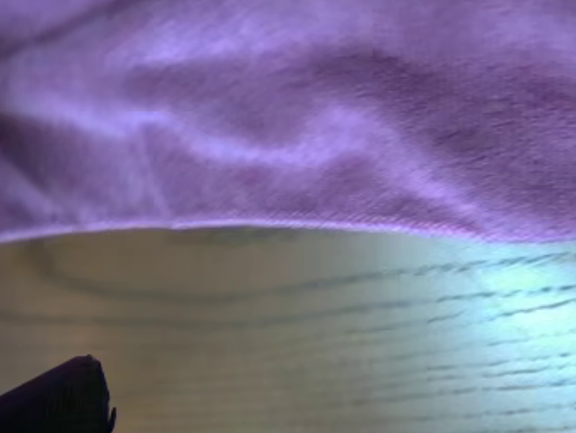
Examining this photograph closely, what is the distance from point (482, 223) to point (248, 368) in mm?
118

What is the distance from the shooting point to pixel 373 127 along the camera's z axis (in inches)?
6.19

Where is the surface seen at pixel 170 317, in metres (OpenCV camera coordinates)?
(-0.047, 0.041, 0.237)

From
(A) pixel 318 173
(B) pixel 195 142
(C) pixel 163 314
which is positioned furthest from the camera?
(C) pixel 163 314

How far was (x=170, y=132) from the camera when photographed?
0.651 feet

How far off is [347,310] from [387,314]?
0.014 m

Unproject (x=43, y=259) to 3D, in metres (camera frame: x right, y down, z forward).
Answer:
(-0.109, 0.019, 0.268)

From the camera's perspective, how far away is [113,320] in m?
0.258

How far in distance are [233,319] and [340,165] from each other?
0.275ft

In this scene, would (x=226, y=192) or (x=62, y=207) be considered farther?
(x=62, y=207)

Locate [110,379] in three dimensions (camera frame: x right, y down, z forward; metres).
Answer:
(-0.082, 0.076, 0.276)

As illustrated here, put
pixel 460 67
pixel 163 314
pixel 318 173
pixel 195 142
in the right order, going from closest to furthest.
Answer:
pixel 460 67
pixel 318 173
pixel 195 142
pixel 163 314

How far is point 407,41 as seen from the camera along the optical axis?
144mm

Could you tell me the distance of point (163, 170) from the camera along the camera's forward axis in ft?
0.681

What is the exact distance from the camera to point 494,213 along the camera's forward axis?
14.6cm

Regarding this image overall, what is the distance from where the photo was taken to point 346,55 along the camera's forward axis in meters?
0.154

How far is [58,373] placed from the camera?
0.089m

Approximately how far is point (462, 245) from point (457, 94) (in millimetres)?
44

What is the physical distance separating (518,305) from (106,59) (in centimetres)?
16.0

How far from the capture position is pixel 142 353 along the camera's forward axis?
256mm

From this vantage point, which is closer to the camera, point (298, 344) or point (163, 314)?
point (298, 344)

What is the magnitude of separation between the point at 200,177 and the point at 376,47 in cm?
8.1
